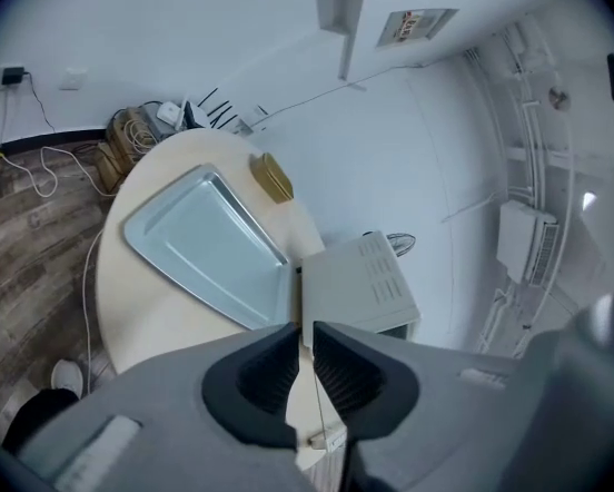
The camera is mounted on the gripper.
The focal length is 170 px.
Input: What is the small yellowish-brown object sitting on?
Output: A pale tabletop
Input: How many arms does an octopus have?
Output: Eight
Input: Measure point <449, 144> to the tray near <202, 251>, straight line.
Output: Approximately 233.3 cm.
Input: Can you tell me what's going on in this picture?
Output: A gripper with dark fingers hovers over a pale rounded table holding a metal tray, a white box-shaped appliance and a small yellowish-brown object, in a room with white walls and a wood-look floor.
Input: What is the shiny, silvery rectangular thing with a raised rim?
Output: A metal tray
